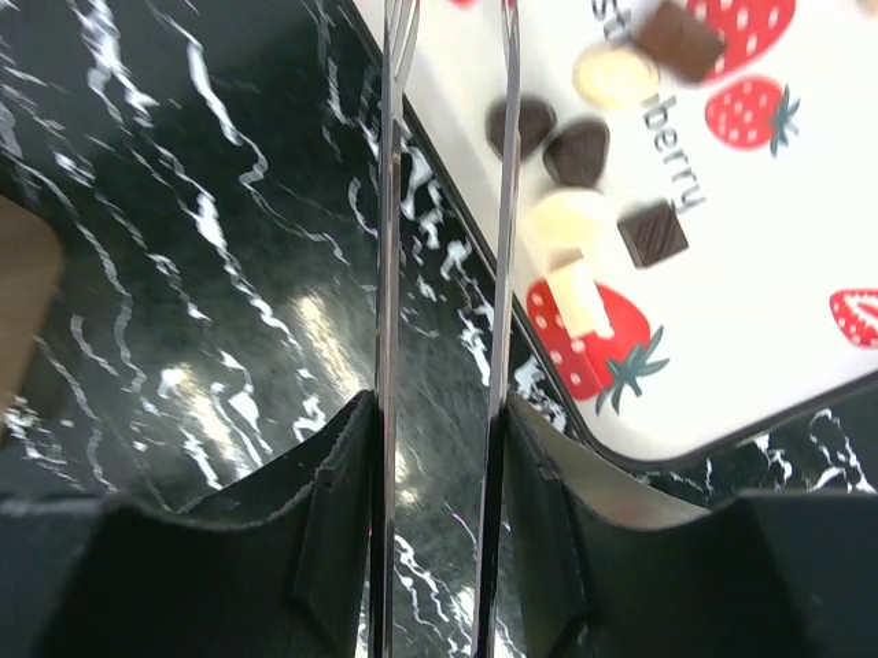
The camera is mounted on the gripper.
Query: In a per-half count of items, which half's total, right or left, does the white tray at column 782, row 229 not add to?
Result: Left.
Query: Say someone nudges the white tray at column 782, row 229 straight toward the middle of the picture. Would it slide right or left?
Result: Left.
